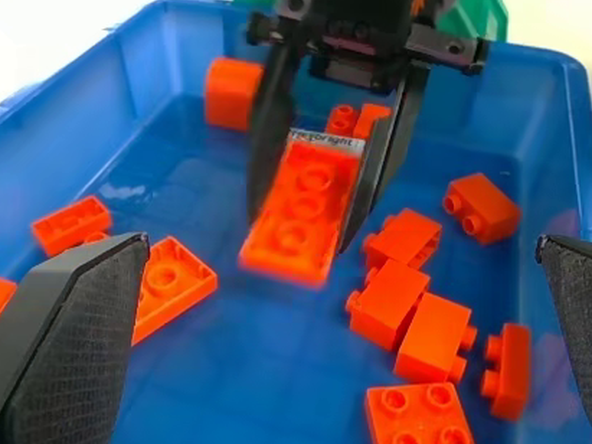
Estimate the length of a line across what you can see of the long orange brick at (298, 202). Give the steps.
Actual span ≈ 2.9 cm
Edge pixels: (270, 194), (343, 216)
Span in the image = √((343 − 270)² + (216 − 194)²) = 76 px
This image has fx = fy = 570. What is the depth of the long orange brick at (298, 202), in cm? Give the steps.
Depth = focal length × actual span ÷ span in the image = 570 × 2.9 ÷ 76 = 21.8 cm
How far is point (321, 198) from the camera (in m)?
0.211
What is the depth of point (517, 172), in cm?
29.3
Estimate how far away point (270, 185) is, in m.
0.214
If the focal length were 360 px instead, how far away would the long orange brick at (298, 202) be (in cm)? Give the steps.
Depth = focal length × actual span ÷ span in the image = 360 × 2.9 ÷ 76 = 13.7 cm
